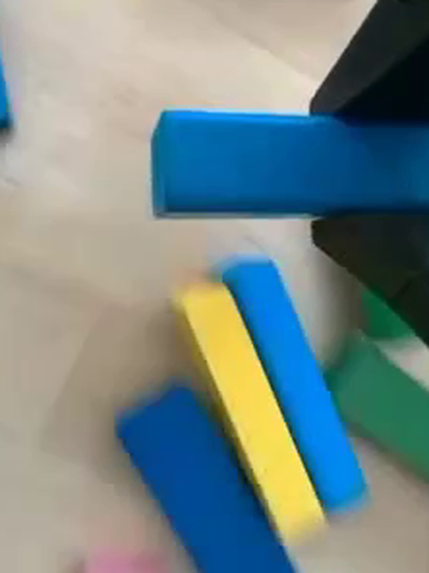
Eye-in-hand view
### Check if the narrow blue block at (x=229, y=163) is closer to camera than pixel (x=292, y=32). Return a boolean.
True

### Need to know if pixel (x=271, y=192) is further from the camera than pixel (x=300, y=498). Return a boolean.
False

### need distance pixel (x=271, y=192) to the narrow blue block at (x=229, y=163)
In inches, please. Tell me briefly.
Around 0.3 inches.

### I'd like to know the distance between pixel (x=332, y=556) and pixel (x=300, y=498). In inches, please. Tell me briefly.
Best guess: 1.6 inches.

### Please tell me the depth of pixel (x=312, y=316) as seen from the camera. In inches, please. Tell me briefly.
8.0 inches.

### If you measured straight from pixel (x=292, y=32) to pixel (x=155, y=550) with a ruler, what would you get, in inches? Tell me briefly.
roughly 6.5 inches

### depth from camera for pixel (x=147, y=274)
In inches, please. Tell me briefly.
Maybe 7.5 inches.

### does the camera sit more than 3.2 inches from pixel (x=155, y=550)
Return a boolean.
True

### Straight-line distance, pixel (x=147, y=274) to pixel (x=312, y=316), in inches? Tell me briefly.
Close to 2.1 inches.

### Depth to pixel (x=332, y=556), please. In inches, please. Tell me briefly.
Somewhere near 8.1 inches.

